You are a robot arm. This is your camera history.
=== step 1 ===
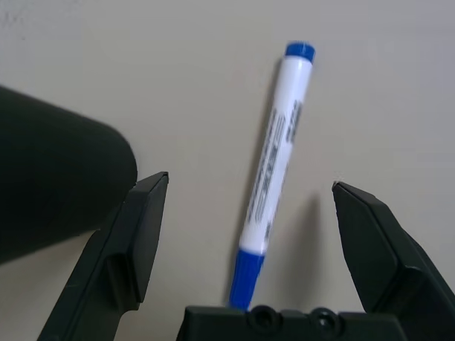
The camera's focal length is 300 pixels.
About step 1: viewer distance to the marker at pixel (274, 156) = 5.6 in
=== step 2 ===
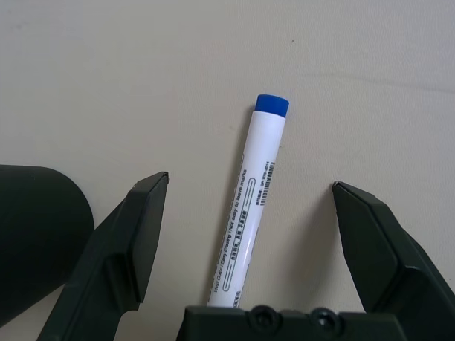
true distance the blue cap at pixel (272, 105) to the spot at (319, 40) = 1.5 in
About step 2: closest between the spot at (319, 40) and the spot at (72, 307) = The spot at (72, 307)
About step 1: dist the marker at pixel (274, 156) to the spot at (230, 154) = 1.0 in
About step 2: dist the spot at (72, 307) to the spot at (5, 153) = 5.3 in
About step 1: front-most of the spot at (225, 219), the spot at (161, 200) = The spot at (161, 200)
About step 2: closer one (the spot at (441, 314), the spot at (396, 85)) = The spot at (441, 314)
